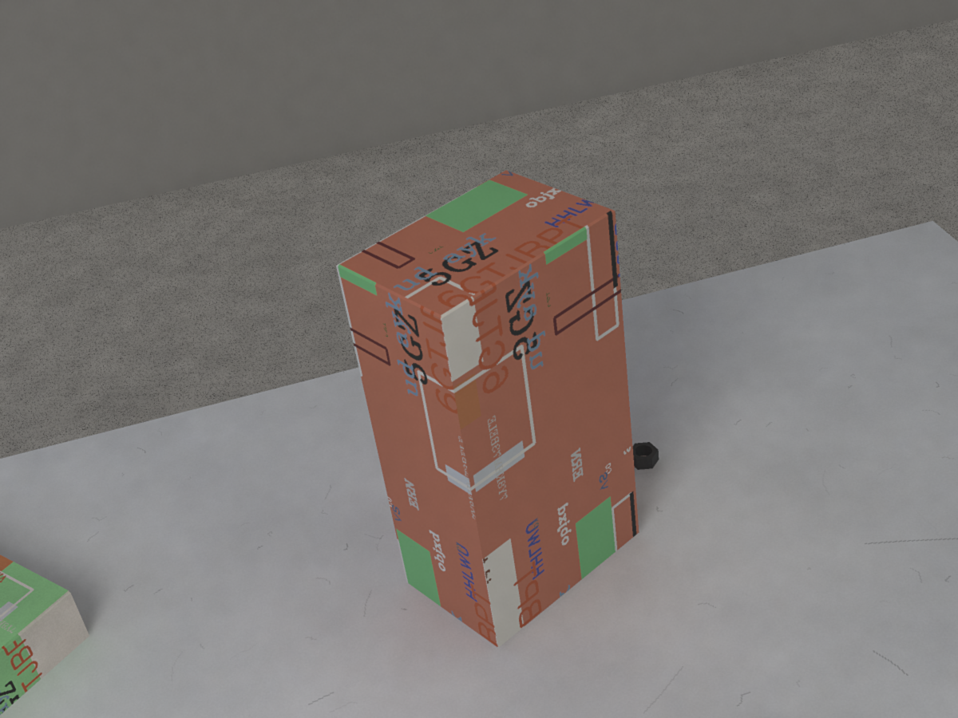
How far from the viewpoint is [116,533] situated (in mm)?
649

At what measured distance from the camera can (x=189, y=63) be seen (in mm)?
2738

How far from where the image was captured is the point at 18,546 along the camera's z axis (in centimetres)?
65.0

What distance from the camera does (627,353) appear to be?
28.30 inches

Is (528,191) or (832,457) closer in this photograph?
(528,191)

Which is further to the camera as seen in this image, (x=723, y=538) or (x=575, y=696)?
(x=723, y=538)

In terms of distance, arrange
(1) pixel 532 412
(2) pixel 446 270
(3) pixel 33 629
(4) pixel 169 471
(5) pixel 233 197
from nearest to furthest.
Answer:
(2) pixel 446 270
(1) pixel 532 412
(3) pixel 33 629
(4) pixel 169 471
(5) pixel 233 197

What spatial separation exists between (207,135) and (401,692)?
2.444 m

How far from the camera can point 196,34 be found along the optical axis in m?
2.708

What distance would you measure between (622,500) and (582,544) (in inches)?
1.10

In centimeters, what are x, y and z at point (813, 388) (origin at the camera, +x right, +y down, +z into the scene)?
(17.4, 1.5, 67.3)

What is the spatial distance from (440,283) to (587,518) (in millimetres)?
149

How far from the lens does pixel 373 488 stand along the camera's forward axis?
652 mm

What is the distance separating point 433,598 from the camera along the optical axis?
1.903 feet

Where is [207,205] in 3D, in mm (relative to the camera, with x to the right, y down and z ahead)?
(-592, -335, 2807)

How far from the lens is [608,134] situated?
284.1cm

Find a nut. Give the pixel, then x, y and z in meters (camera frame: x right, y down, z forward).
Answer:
(647,451), at (0.084, 0.046, 0.644)

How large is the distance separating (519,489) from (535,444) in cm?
2.0
